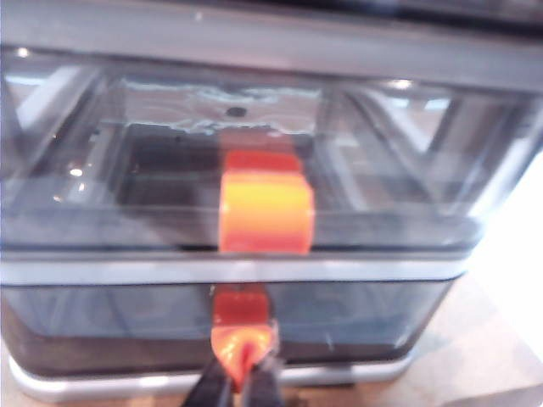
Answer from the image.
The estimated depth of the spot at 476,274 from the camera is 12.8in.
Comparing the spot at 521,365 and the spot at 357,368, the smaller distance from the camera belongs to the spot at 357,368.
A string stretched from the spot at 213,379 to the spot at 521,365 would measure 10.1in.
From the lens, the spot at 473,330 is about 10.8in away.
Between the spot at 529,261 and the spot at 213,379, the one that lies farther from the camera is the spot at 529,261.
